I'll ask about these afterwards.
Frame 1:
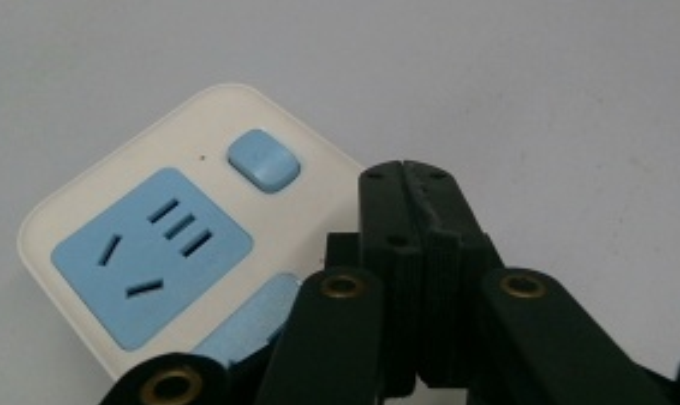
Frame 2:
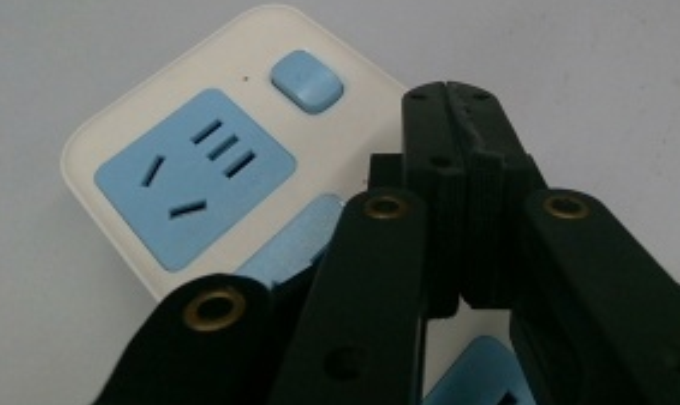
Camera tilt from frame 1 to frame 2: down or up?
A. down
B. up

A. down

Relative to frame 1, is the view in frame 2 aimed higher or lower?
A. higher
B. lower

B. lower

